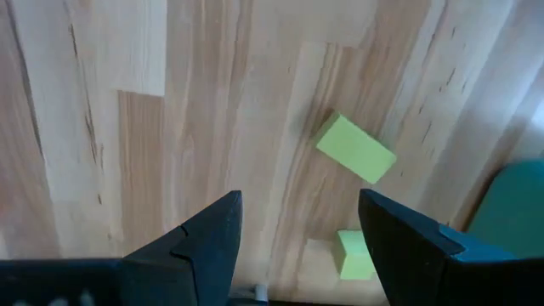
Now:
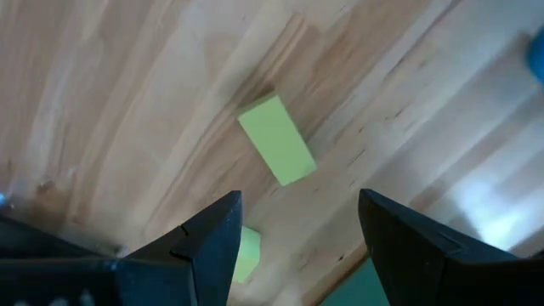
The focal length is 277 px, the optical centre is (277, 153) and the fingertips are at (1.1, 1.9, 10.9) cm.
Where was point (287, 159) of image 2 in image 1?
[368, 161]
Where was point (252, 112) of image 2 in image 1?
[325, 136]
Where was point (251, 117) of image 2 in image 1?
[326, 140]
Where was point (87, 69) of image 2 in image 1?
[187, 158]
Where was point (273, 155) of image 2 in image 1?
[357, 163]
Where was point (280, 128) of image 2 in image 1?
[355, 139]
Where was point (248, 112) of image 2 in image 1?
[323, 137]
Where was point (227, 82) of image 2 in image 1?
[294, 121]
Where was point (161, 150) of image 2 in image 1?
[261, 196]
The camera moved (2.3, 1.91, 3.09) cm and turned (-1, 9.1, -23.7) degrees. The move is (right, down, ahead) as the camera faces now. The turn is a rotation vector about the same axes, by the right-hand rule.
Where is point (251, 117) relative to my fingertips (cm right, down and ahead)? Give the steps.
Match in image 1: (326, 140)
Lens distortion: small
Without the rotation = (326, 140) rotated by (1, -9.1, 23.7) degrees = (285, 147)
Disparity in x = 285 - 251 = 34 px
Pixels from centre = 285 - 277 = 8 px
Depth = (focal length · move right - pixels from centre · move ahead) / disparity = (277 · 2.3 - 8 · 3.09) / 34 = (637.1 - 24.72) / 34 = 612.38 / 34 = 18.0 cm
Right of the camera = (x - centre x) · depth / focal length = (251 - 277) · 18.0 / 277 = -1.7 cm
Down from the camera = (y - centre y) · depth / focal length = (117 - 153) · 18.0 / 277 = -2.3 cm
Offset = (right, down, depth) - fingertips = (-1.7, -2.3, 18.0) - (1.1, 1.9, 10.9) = (-2.8, -4.2, 7.1) cm
Is that point where the fingertips would close? no
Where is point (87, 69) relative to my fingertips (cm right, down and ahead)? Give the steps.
Match in image 1: (187, 158)
Lens distortion: small
Without the rotation = (187, 158) rotated by (1, -9.1, 23.7) degrees = (144, 105)
Disparity in x = 144 - 87 = 57 px
Pixels from centre = 144 - 277 = -133 px
Depth = (focal length · move right - pixels from centre · move ahead) / disparity = (277 · 2.3 - (-133) · 3.09) / 57 = (637.1 - (-410.97)) / 57 = 1048.07 / 57 = 18.4 cm
Right of the camera ≈ -12.8 cm
Down from the camera ≈ -5.7 cm
Offset = (right, down, depth) - fingertips = (-12.8, -5.7, 18.4) - (1.1, 1.9, 10.9) = (-13.9, -7.6, 7.5) cm
Is that point where the fingertips would close? no
